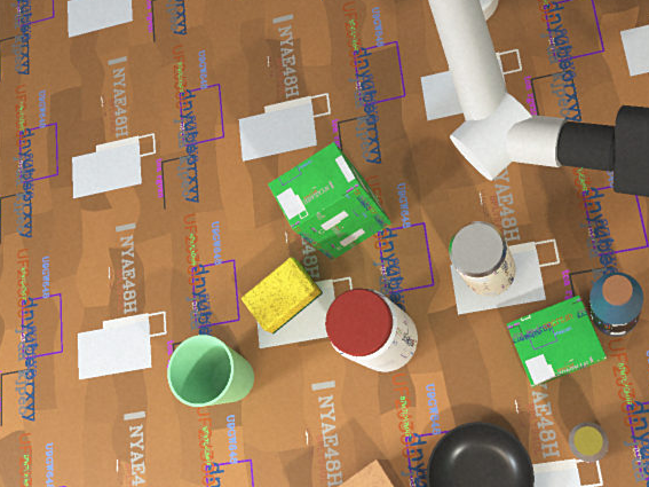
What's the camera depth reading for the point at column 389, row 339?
~38.9 inches
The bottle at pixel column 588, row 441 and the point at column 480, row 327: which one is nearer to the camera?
The bottle at pixel column 588, row 441
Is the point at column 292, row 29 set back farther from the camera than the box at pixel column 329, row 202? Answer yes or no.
Yes
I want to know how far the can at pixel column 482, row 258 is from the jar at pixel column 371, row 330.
~5.9 inches
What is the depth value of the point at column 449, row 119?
~46.0 inches
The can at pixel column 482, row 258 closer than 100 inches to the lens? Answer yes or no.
Yes
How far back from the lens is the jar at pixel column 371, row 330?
~38.6 inches
